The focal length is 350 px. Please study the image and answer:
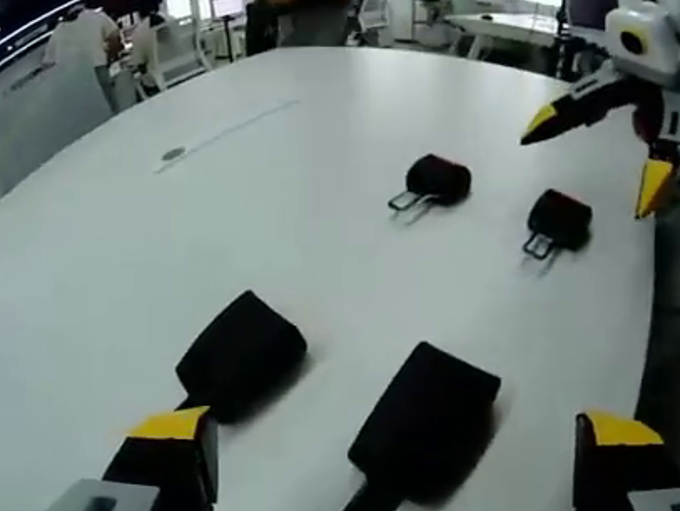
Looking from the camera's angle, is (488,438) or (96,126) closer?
(488,438)

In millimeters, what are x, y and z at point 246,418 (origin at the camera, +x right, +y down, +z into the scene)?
(-57, 95, 188)

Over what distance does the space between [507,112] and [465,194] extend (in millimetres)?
261

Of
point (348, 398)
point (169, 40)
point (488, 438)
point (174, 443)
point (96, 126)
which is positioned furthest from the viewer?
point (169, 40)

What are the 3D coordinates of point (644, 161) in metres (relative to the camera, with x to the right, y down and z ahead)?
(0.417, -0.131, 0.342)

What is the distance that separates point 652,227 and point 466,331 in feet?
0.799

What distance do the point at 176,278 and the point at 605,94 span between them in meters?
0.410

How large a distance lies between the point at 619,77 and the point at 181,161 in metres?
0.535

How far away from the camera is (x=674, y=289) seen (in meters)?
0.195

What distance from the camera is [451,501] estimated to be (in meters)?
0.139

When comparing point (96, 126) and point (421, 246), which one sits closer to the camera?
point (421, 246)

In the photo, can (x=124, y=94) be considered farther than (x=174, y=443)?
Yes

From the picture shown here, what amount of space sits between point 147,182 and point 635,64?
1.872 ft

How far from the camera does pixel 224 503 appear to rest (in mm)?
150

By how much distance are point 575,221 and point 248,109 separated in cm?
54.9

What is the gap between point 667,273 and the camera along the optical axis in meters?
0.214

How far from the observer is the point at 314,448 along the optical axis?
17.2cm

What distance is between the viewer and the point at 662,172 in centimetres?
16.6

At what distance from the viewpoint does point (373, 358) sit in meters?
0.208

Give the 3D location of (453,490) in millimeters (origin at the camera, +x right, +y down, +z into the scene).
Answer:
(53, 120, 143)

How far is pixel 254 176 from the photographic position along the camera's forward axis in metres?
0.391

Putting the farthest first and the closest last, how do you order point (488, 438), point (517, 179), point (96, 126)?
point (96, 126), point (517, 179), point (488, 438)

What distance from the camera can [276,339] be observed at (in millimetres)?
191
